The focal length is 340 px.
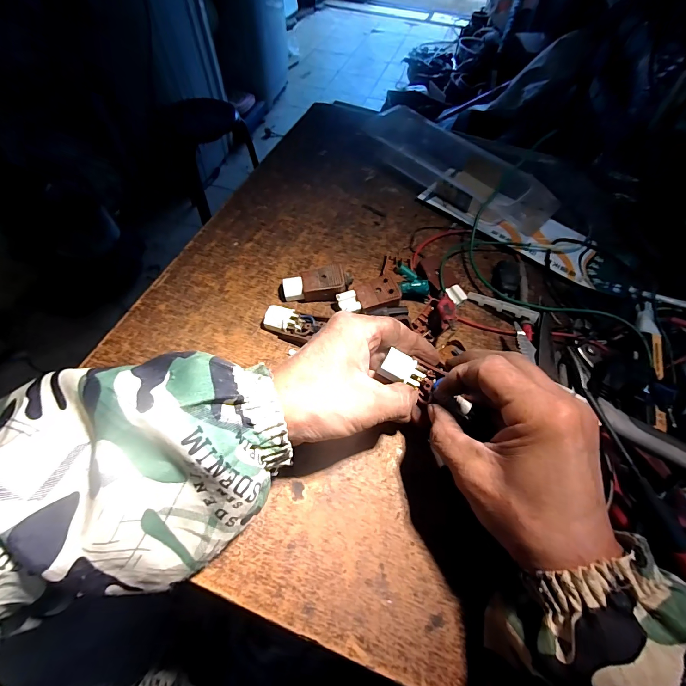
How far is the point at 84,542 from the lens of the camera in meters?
0.170

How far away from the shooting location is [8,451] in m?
0.185

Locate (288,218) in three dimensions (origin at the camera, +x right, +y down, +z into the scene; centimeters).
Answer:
(-6.3, -14.3, 39.7)

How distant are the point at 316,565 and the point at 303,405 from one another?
116 mm

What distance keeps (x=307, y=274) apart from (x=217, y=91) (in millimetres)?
1822

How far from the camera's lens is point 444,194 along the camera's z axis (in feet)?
1.363

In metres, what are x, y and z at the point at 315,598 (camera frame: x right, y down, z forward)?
(-0.017, 0.165, 0.222)

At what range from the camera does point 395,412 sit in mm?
225

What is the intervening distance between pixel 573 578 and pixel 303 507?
0.533 feet

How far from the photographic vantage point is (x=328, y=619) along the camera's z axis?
217 millimetres

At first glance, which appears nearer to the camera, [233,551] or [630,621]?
[630,621]

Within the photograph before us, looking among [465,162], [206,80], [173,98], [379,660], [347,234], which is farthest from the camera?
[206,80]

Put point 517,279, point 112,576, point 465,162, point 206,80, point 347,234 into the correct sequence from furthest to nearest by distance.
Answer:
point 206,80
point 465,162
point 347,234
point 517,279
point 112,576

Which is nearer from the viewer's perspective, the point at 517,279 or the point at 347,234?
the point at 517,279

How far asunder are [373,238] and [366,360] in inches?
8.00

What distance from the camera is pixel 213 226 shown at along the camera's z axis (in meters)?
0.384

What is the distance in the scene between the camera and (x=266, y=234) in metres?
0.382

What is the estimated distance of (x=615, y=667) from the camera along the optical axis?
0.470ft

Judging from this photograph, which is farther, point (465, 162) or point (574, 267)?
point (465, 162)

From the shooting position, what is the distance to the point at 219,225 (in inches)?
15.13

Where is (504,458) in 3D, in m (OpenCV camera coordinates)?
(0.089, 0.064, 0.190)

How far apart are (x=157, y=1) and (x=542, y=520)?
1.780 m
